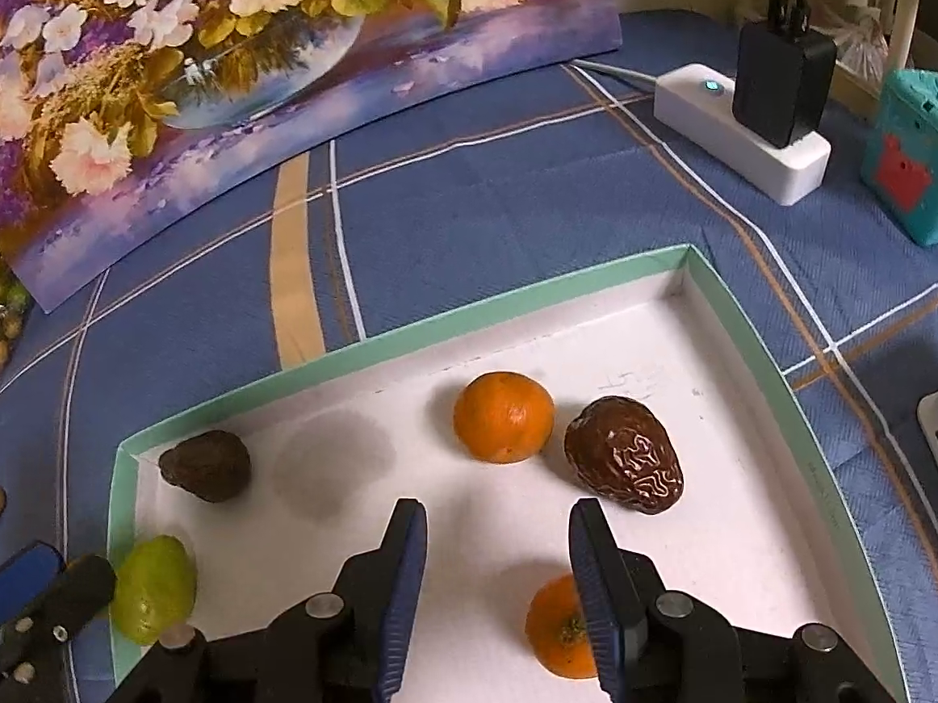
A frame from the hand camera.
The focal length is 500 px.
Query: distance the wrinkled brown fruit at pixel <625, 455> and the dark brown avocado at pixel <207, 466>
Tell me briefly.
Result: It's about 17.0 cm.
Query: which one is more distant the power strip at pixel <742, 143> or the wrinkled brown fruit at pixel <625, 455>
Tell me briefly.
Result: The farther one is the power strip.
Query: Does the wrinkled brown fruit at pixel <625, 455> have a width larger than 7 cm? Write 1 for yes and 0 for no.
Result: 0
Query: how far away is the dark brown avocado at pixel <207, 466> from the camera in this shot
Tell me briefly.
Result: It's 18.7 cm away.
